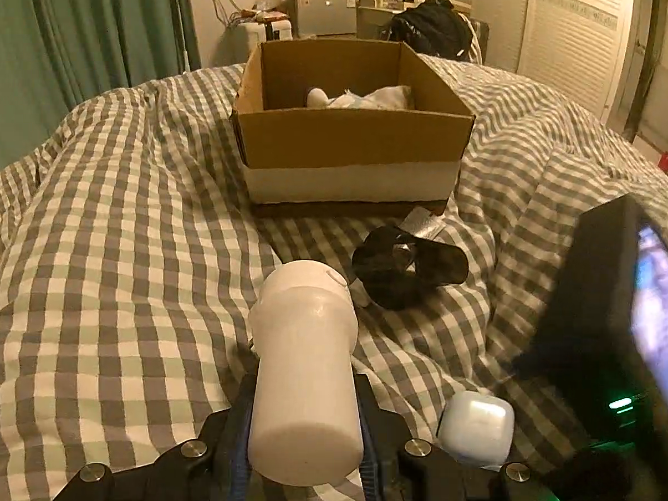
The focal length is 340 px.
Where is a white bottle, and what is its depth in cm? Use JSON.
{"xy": [305, 440], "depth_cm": 8.3}
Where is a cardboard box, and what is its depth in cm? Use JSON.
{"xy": [360, 160], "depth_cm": 25.0}
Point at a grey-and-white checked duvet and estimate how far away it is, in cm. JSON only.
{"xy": [123, 250], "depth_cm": 18.0}
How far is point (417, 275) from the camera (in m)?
0.23
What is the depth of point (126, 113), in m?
0.30
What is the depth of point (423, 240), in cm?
22.3
